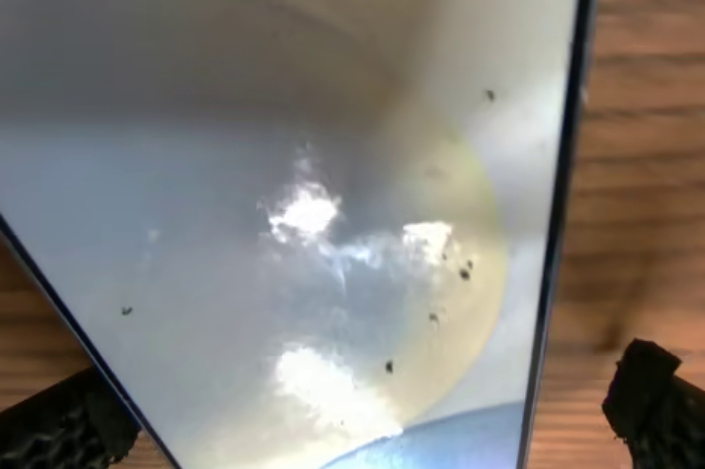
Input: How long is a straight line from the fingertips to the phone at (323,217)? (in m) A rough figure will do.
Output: 0.04
